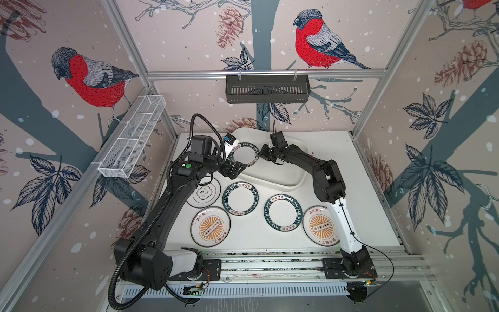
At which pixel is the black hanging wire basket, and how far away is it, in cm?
(250, 89), 108.0 cm
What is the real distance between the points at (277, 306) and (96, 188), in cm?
78.2
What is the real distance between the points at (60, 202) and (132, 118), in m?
0.389
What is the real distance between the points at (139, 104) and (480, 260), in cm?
135.9
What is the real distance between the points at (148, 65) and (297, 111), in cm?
83.3
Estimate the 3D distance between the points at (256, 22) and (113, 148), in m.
0.768
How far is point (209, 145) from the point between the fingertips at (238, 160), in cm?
18.9
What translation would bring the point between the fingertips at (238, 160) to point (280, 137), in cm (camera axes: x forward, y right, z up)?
11.3, 19.0, 10.2
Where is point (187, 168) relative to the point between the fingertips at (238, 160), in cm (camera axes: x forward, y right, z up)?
-23.5, -12.3, -1.0
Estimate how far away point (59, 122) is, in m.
0.558
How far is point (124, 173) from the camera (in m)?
0.648
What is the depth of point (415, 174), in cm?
78.6
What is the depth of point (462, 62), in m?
0.594
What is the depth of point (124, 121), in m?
0.788
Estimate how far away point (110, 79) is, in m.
0.757
